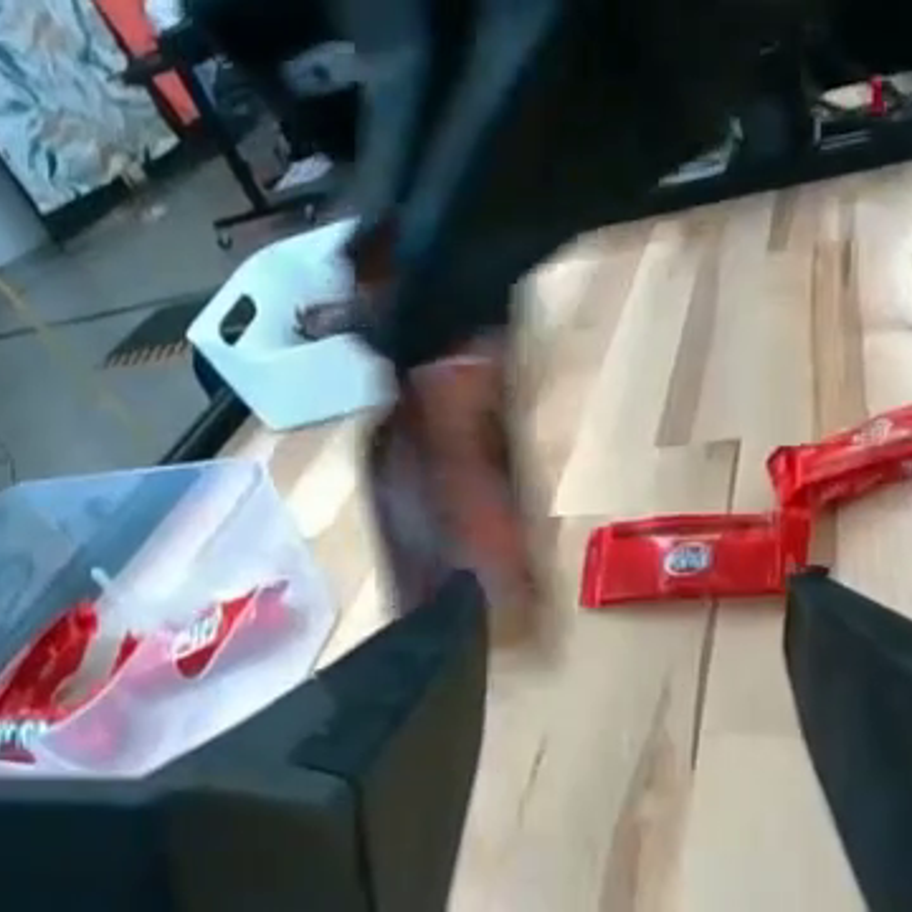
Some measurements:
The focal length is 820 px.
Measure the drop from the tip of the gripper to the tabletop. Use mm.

159

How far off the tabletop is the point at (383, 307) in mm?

196

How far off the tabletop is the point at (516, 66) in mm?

216

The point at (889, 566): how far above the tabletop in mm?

0

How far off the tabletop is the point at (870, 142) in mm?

19

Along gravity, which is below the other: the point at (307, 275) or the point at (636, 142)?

point at (307, 275)

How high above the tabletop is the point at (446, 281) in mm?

195

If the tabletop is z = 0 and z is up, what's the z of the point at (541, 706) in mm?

0

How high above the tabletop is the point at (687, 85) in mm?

201

